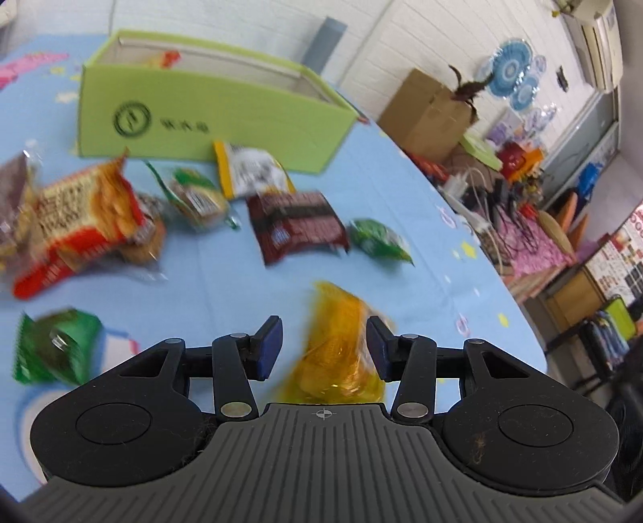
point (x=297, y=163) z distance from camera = 33.2cm.
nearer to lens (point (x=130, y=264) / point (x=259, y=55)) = Point (x=130, y=264).
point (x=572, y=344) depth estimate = 201.3cm.
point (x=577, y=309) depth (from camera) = 189.1cm.
